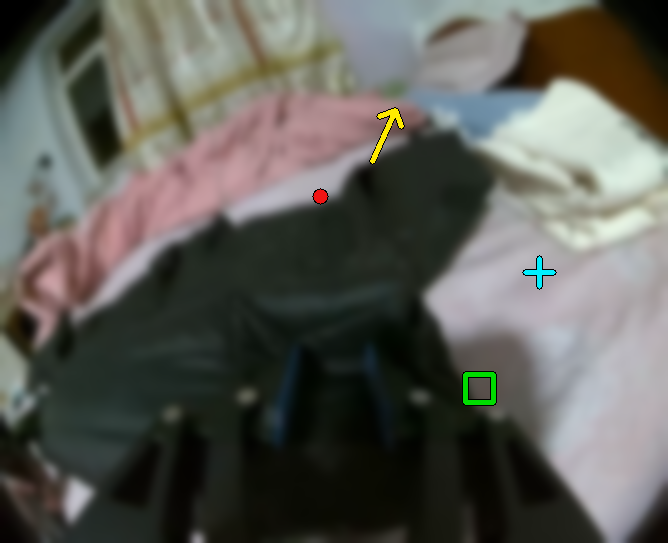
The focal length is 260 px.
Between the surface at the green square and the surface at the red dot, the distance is 345 mm.
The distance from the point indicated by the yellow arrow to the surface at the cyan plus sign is 487 mm.
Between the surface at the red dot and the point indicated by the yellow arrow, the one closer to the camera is the surface at the red dot.
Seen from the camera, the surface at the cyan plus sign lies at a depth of 147 mm.
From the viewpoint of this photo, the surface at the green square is 110 mm away.
